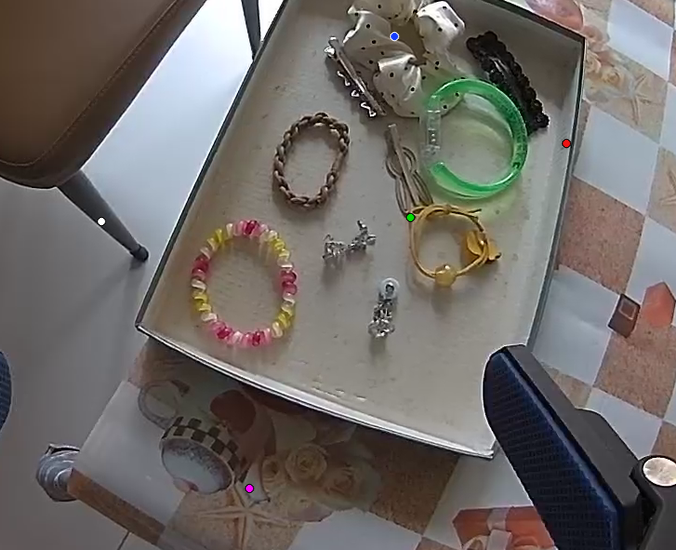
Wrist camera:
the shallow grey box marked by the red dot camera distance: 353 mm
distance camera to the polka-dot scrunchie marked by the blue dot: 366 mm
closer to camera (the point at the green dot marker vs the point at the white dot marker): the point at the green dot marker
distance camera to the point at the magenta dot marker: 312 mm
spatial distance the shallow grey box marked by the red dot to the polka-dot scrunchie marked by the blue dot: 137 mm
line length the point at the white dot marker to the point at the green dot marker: 504 mm
